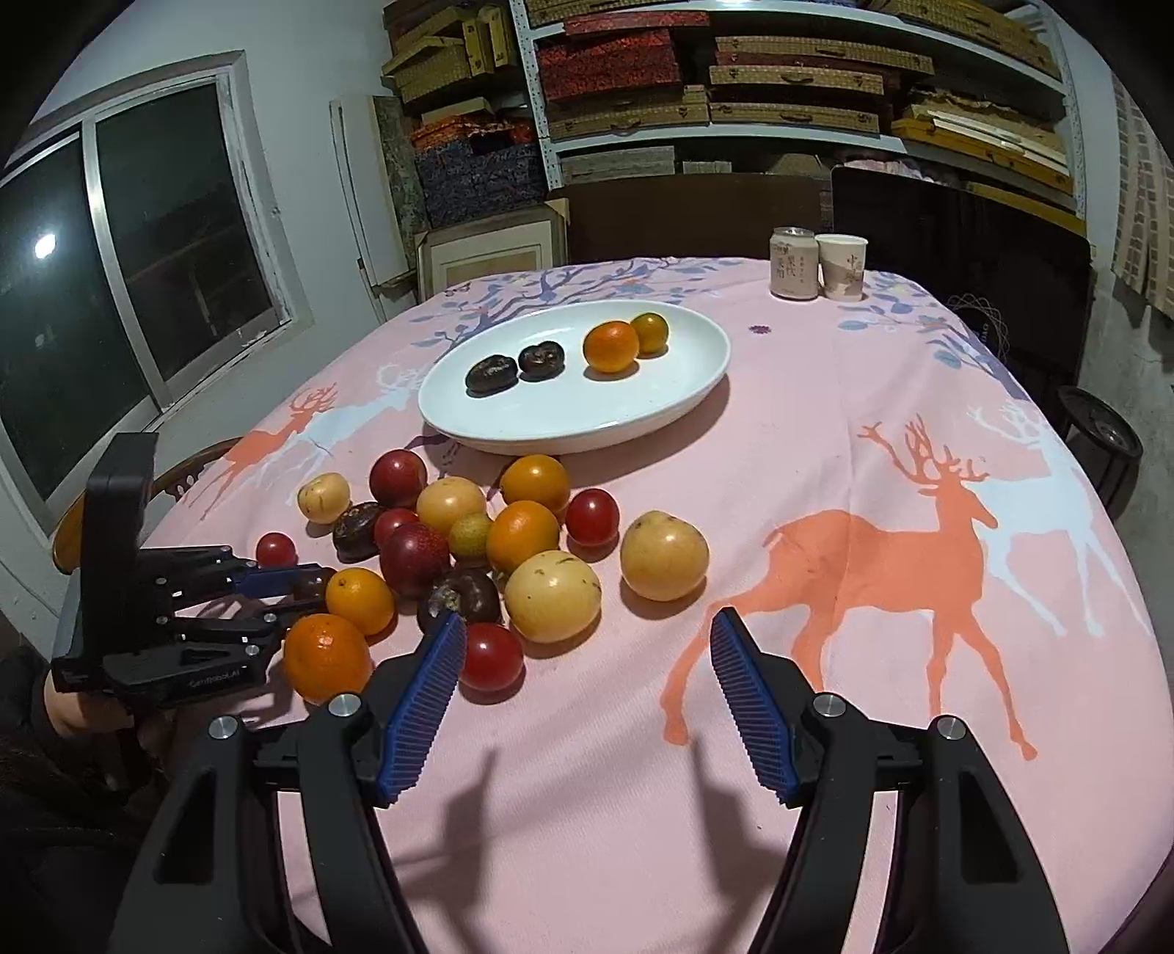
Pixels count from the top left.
1. If a scanner read the photo column by column starting from the right, which would it reach first: the large orange at (328,657) or the cup?
the cup
2. To set a cup at the far right of the pair in the image, next to which object should it go, the cup or the fruit at (662,551)?
the cup
3. To touch the cup, would the camera have to travel farther than the fruit at (662,551) is from it?
yes
4. If this photo were flipped upside down, would the cup appear below the large orange at (328,657)?
yes
